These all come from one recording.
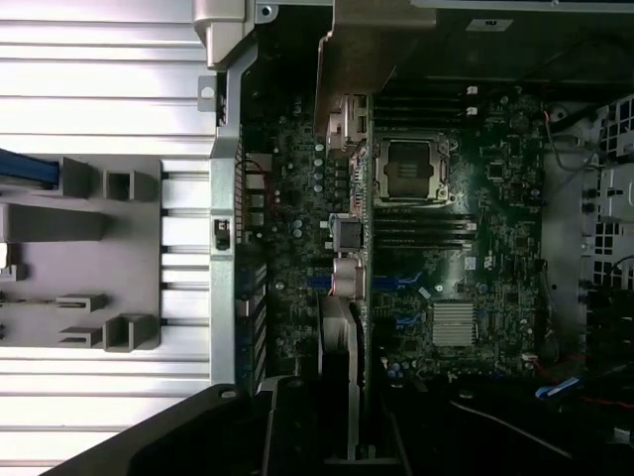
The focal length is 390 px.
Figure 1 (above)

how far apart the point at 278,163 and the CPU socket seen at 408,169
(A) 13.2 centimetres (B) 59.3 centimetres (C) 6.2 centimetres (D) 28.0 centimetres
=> A
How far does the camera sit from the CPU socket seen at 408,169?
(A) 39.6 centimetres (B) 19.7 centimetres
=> A
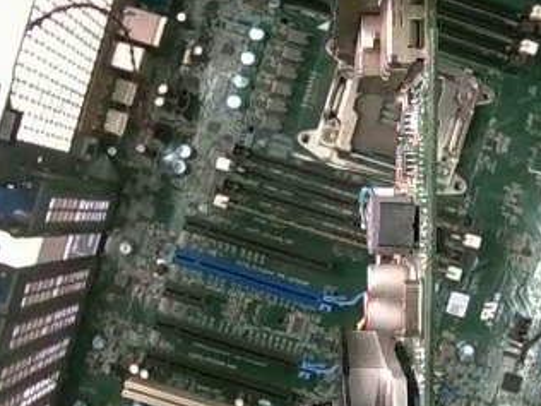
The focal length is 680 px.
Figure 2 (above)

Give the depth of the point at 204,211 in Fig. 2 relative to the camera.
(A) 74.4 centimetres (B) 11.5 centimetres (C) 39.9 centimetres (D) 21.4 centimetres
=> C
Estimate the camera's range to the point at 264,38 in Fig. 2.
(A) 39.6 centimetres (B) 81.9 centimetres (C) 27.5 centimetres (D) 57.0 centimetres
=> A
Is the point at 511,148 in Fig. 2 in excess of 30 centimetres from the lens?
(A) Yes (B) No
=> A
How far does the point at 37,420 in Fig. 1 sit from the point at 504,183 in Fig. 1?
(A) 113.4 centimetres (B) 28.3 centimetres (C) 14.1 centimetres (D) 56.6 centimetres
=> D
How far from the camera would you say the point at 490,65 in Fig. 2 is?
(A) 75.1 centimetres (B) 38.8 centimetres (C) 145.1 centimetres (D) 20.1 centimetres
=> B
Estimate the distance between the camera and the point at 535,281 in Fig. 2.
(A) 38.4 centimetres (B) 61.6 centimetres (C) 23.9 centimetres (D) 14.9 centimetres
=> A
